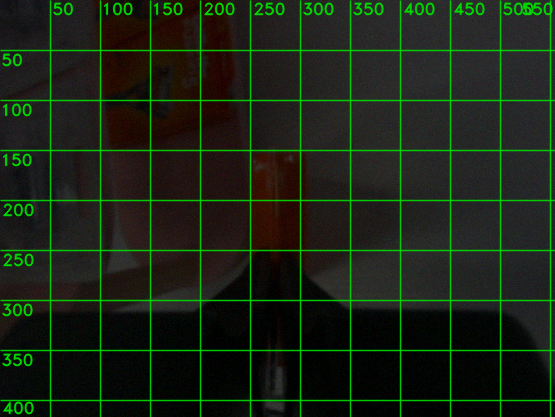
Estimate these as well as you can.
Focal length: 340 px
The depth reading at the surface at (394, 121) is 11.2 inches.
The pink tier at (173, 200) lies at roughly 14.0 inches from the camera.
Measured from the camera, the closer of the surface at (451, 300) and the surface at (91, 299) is the surface at (91, 299).
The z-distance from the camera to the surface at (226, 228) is 13.0 inches.
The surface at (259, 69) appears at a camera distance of 13.3 inches.
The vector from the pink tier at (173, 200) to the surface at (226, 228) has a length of 2.8 inches.
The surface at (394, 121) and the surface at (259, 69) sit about 5.6 inches from each other.
